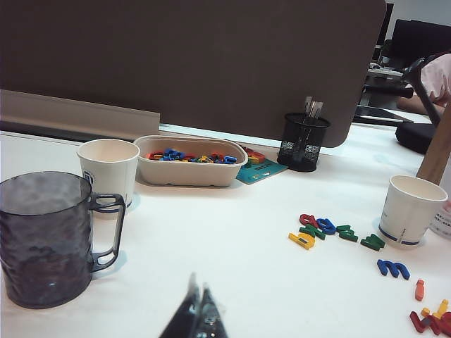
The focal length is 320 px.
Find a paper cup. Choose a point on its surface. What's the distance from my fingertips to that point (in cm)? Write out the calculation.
Where the fingertips would meet: at (199, 292), depth ≈ 9.6 cm
Paper cup: at (412, 209), depth ≈ 41.3 cm
Forward = object depth - fingertip depth = 41.3 - 9.6 = 31.7 cm
Right of the fingertips ≈ 24.4 cm
Down from the fingertips ≈ 1.6 cm
Straight-line distance = √(forward² + right² + down²) = √(31.7² + 24.4² + 1.6²) = 40.0 cm
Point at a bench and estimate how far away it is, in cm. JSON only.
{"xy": [211, 239], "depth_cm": 40.3}
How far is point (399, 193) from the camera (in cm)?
41.7
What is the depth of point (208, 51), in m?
0.655
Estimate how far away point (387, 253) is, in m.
0.429
